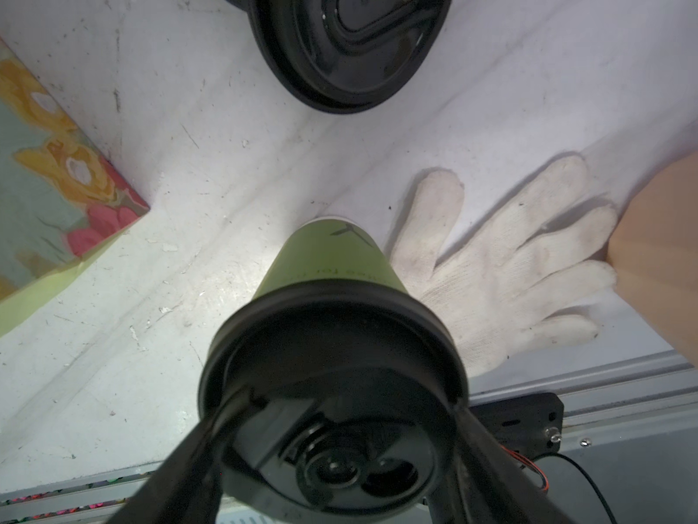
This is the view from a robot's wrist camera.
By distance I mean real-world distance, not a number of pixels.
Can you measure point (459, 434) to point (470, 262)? 127 mm
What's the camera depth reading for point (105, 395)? 232 mm
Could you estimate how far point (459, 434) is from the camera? 86 mm
